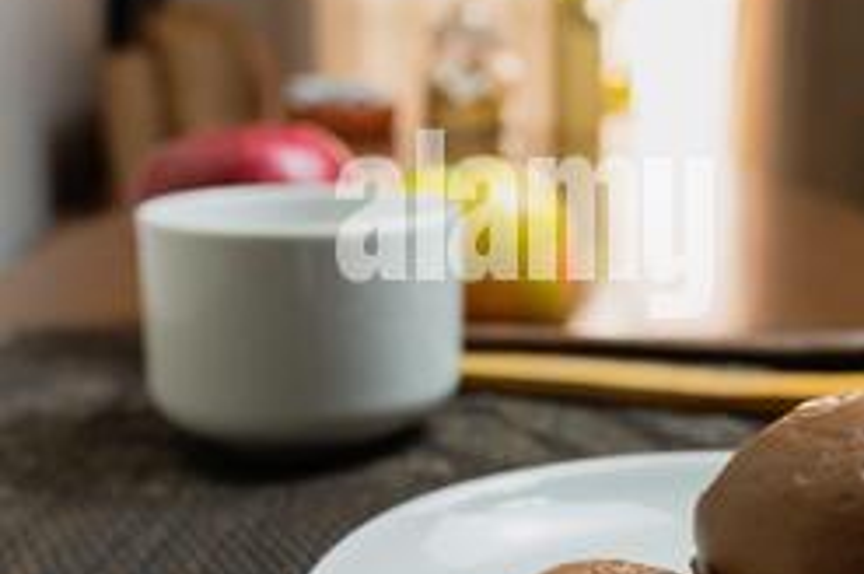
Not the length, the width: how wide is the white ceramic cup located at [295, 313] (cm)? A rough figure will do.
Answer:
8 cm
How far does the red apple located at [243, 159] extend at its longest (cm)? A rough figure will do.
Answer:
6 cm
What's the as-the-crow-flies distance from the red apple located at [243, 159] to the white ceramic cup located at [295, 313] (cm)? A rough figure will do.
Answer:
10 cm
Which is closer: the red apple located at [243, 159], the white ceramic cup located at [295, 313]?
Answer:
the white ceramic cup
